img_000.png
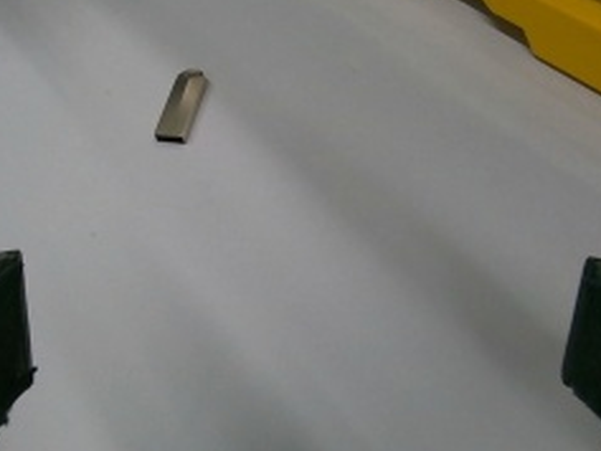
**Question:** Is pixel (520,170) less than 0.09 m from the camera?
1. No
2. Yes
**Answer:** 1

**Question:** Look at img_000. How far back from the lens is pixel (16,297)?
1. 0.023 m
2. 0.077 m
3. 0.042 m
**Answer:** 2

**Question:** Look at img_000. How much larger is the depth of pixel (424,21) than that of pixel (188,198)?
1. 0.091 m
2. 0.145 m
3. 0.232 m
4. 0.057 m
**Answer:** 4

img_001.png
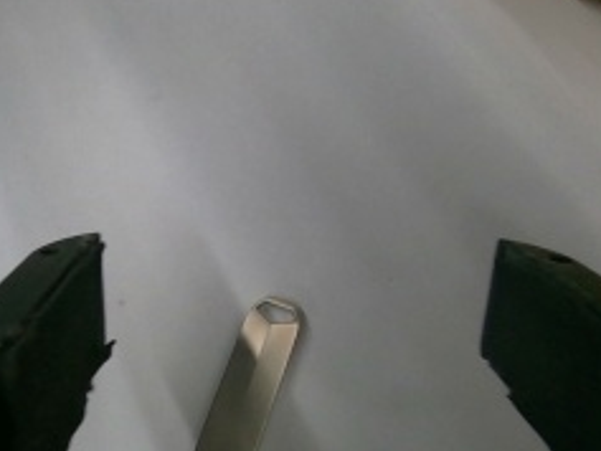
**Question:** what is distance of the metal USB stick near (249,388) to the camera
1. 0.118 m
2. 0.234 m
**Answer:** 1

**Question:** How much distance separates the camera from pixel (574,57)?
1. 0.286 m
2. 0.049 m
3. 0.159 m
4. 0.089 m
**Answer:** 3

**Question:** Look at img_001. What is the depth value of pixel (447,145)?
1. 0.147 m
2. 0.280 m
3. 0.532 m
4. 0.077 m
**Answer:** 1

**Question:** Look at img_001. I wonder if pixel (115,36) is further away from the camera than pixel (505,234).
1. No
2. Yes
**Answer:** 2

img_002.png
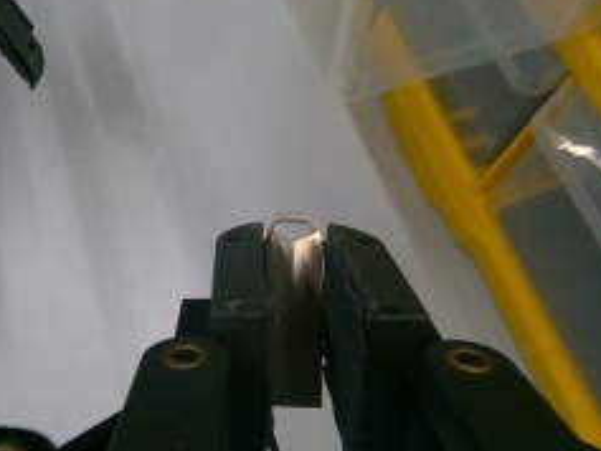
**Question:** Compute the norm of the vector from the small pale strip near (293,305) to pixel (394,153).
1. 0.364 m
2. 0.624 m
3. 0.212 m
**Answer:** 3

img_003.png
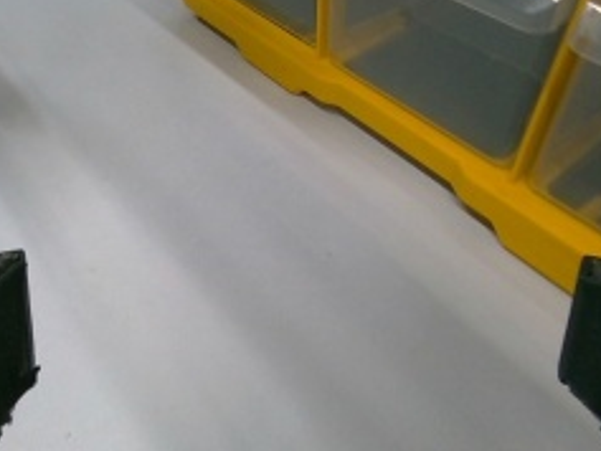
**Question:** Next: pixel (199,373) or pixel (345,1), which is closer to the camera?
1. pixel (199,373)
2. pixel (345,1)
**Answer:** 1

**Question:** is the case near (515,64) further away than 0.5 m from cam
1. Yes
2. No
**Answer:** 2

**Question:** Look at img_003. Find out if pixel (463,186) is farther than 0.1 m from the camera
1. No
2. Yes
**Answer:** 2

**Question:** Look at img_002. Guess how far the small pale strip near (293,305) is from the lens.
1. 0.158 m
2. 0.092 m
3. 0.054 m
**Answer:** 2

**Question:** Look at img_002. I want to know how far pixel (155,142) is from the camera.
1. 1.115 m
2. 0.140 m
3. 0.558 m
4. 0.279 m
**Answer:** 4

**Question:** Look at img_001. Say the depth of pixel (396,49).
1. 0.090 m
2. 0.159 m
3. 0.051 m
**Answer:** 2

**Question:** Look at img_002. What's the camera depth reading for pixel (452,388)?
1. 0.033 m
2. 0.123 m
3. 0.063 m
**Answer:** 3

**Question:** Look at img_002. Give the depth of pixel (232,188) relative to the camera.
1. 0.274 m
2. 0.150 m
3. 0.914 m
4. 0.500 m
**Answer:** 1

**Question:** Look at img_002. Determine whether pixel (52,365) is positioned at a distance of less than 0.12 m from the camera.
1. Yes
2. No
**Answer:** 2

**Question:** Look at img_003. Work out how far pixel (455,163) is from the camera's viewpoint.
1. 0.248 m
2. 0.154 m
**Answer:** 1

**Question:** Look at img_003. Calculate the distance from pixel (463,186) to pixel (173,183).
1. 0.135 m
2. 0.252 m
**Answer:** 1

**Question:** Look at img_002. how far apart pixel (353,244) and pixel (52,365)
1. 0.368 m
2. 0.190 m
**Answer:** 2

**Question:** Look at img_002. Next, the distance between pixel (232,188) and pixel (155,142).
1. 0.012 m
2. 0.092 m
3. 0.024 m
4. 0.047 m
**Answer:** 4

